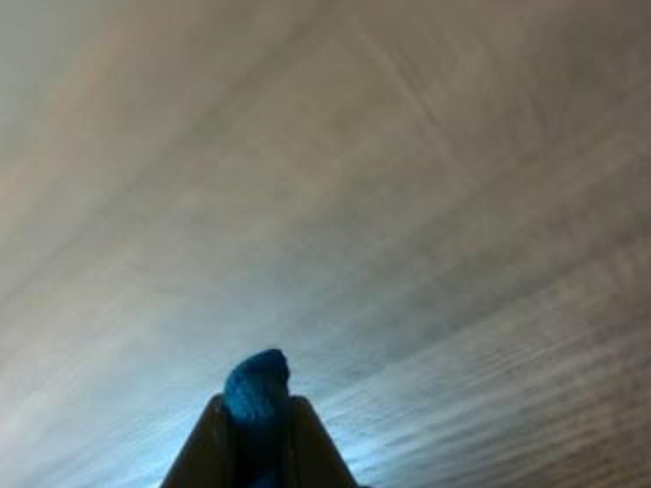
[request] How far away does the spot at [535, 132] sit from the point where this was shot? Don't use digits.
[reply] fifteen centimetres
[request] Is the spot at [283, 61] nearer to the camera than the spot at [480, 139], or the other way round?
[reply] the spot at [480, 139]
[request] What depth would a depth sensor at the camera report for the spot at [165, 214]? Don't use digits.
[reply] twenty-four centimetres
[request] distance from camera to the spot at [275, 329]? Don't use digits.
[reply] nineteen centimetres
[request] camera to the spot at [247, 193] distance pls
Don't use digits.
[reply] twenty-one centimetres
